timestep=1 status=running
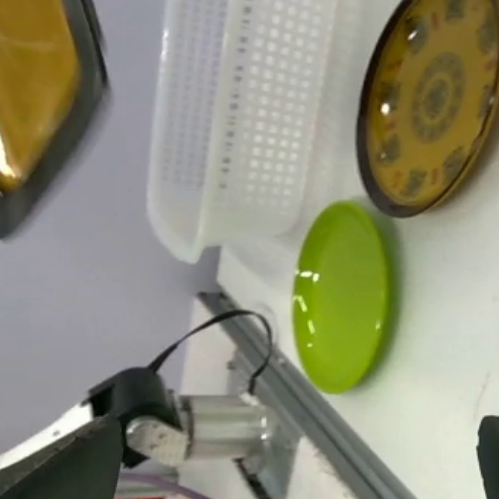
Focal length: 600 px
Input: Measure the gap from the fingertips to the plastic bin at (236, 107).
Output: Something like 40.6cm.
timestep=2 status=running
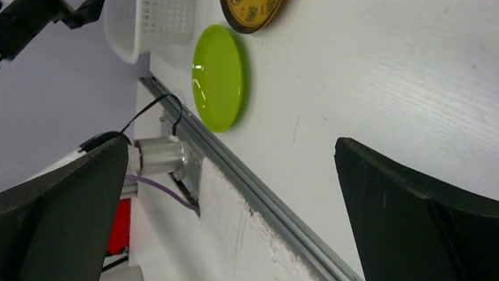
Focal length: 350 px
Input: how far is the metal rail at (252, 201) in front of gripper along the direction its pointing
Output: 11.0cm from the fingertips.
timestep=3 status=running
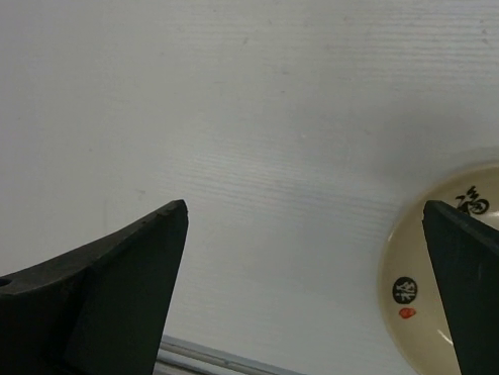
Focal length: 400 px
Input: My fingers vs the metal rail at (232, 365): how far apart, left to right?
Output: My estimate is 5.5cm left.
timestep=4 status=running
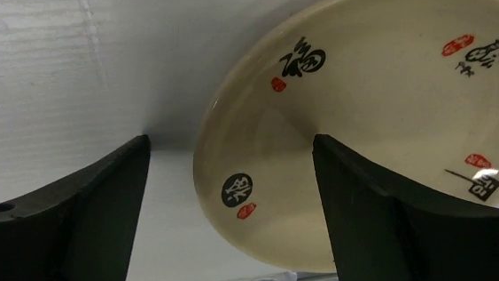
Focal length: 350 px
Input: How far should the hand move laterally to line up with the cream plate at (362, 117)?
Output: Roughly 5.7cm right for the cream plate at (362, 117).
